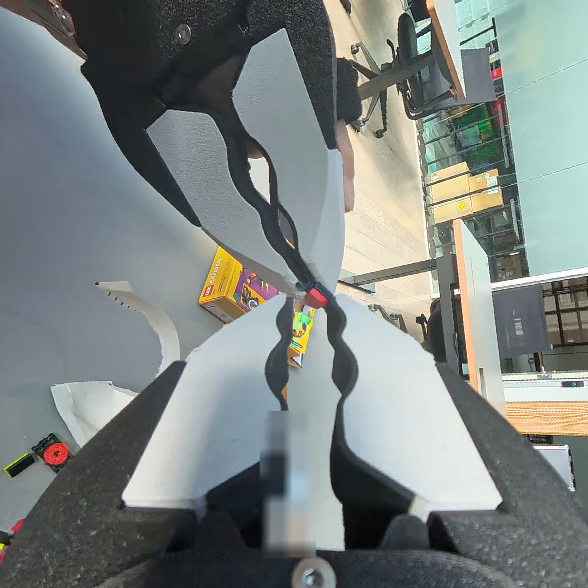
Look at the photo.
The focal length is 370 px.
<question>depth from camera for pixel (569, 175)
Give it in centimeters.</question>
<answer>333.8 centimeters.</answer>
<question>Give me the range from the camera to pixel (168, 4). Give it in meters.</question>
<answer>0.134 meters.</answer>
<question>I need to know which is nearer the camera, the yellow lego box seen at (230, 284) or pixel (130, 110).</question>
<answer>Pixel (130, 110).</answer>
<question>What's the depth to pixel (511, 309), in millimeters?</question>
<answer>2290 millimeters.</answer>
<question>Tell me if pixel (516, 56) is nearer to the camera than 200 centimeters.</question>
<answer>No.</answer>
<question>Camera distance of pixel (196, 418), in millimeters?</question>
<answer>77 millimeters.</answer>
